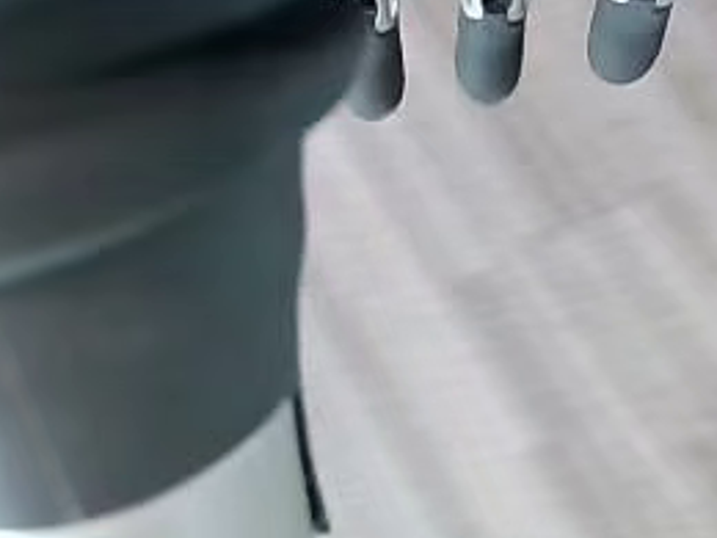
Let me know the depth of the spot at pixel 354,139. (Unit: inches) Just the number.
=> 28.9
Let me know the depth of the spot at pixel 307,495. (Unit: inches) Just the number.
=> 3.4
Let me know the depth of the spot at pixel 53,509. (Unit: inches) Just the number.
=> 2.6
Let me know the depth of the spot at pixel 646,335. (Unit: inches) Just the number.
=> 24.2
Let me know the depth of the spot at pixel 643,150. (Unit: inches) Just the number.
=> 23.3
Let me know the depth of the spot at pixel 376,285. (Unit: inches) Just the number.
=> 29.3
